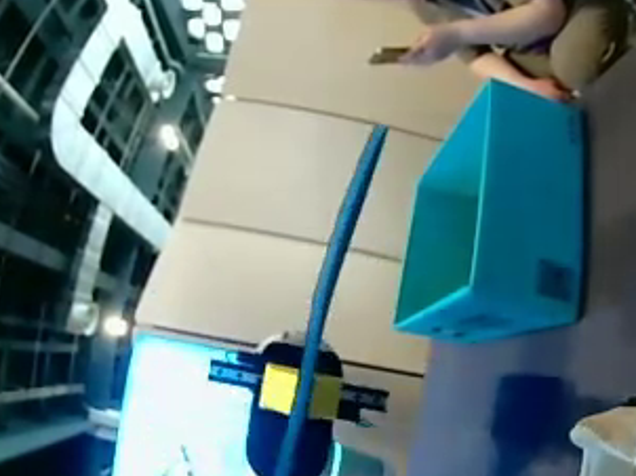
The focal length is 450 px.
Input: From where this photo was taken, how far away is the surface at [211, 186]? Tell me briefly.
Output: Along the camera's viewing axis, the surface at [211, 186] is 2.45 meters out.
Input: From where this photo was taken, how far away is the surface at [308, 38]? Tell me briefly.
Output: Along the camera's viewing axis, the surface at [308, 38] is 2.53 meters out.
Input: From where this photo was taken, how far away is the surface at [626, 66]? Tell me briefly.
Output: Along the camera's viewing axis, the surface at [626, 66] is 0.43 meters out.
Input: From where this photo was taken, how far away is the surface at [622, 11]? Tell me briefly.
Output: Along the camera's viewing axis, the surface at [622, 11] is 0.87 meters out.
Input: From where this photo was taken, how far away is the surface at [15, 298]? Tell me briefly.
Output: Along the camera's viewing axis, the surface at [15, 298] is 4.52 meters out.
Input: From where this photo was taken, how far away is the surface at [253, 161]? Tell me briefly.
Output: Along the camera's viewing axis, the surface at [253, 161] is 2.50 meters out.
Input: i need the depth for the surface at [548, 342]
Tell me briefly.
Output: The distance from the camera to the surface at [548, 342] is 0.48 meters.
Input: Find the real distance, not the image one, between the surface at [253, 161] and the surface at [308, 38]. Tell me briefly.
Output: The surface at [253, 161] and the surface at [308, 38] sit about 0.83 meters from each other.
